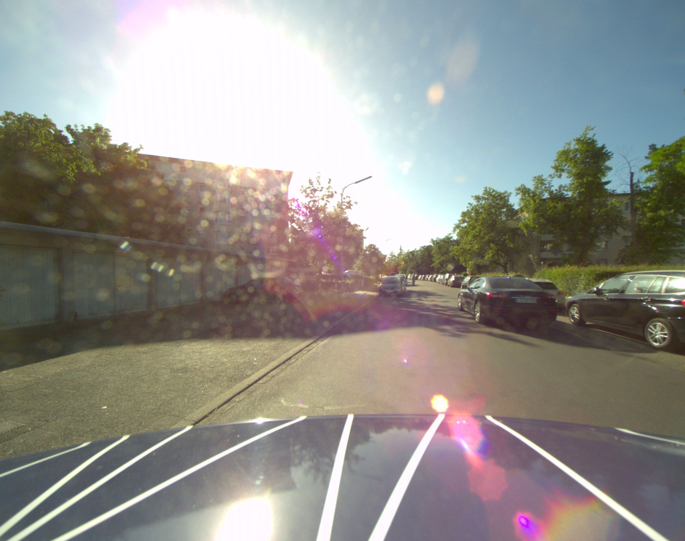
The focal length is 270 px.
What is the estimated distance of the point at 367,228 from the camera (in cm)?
2893

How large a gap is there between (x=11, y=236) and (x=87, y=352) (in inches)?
155

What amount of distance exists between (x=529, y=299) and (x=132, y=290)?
13.1 metres

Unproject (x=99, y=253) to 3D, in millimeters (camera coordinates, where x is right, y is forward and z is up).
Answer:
(-8237, 9433, 537)

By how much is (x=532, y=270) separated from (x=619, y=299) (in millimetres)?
44852

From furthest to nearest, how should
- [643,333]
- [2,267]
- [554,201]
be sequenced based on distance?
[554,201] → [2,267] → [643,333]

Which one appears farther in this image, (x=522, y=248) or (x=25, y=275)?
(x=522, y=248)

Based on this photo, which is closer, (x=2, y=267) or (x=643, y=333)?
(x=643, y=333)

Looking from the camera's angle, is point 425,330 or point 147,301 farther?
point 147,301

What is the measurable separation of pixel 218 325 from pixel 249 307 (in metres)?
4.77

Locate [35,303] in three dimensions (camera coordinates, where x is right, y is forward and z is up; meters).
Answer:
(-8.75, 7.93, -0.96)

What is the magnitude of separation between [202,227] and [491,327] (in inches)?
1500

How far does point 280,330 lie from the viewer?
8.08 metres

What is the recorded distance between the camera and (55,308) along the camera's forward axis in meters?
8.33

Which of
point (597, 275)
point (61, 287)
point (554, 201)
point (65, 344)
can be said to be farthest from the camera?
point (554, 201)

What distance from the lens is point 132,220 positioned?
23212 mm

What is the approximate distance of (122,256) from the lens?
33.4 feet

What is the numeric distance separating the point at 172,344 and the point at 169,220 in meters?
34.6

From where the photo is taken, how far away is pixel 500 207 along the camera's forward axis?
4363 centimetres

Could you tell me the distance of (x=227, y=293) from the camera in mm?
14258

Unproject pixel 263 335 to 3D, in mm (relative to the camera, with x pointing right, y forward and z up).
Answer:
(-2172, 7402, -1815)

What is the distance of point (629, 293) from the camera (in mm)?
6026

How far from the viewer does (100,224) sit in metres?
18.9
